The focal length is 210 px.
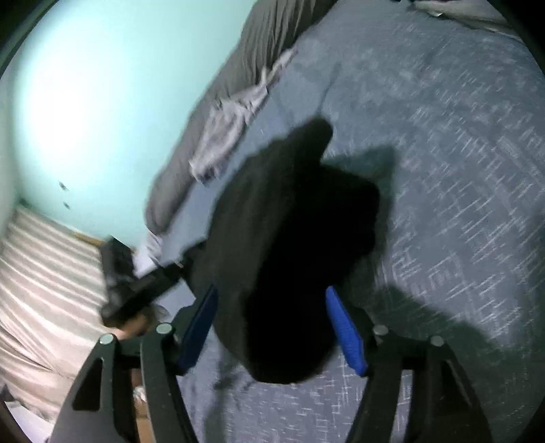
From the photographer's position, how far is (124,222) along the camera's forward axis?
5.078 ft

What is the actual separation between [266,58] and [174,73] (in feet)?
1.881

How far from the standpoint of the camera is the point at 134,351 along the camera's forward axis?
62mm

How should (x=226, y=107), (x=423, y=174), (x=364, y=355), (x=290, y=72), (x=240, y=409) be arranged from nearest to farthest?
1. (x=364, y=355)
2. (x=423, y=174)
3. (x=240, y=409)
4. (x=290, y=72)
5. (x=226, y=107)

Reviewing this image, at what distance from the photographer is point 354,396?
0.116m

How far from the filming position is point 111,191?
127.2 centimetres

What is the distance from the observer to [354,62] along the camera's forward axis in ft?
0.764

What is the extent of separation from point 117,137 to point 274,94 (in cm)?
111.8

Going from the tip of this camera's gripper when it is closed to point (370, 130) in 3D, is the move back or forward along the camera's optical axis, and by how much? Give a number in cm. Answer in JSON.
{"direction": "forward", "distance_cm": 5.8}

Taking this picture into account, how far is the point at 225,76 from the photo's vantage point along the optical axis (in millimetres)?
667

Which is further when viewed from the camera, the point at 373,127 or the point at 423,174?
the point at 373,127

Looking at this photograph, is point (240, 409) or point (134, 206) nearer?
point (240, 409)

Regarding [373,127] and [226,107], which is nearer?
[373,127]

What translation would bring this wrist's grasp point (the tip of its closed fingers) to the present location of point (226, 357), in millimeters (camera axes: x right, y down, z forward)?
(-78, 166, 172)

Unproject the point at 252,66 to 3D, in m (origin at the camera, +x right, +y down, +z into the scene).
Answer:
(-0.075, -0.612, 0.582)

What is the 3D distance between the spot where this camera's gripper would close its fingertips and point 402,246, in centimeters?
9.8

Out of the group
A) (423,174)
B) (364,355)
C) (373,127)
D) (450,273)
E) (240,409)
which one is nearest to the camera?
(364,355)

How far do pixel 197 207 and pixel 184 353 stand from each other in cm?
77.4

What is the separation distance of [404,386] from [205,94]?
1.101 m

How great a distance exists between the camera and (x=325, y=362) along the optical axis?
6.01 inches

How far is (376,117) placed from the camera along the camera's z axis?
0.182 metres

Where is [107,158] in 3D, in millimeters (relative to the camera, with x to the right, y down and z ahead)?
(-1154, -534, 1058)

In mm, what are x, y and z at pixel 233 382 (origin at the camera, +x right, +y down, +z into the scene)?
(-59, 221, 258)

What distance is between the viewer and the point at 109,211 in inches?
55.99

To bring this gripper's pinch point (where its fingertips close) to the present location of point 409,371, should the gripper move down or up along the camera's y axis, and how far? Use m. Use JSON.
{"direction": "down", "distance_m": 0.053}

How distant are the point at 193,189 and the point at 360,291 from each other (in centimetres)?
99.6

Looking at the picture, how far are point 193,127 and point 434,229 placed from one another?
1019mm
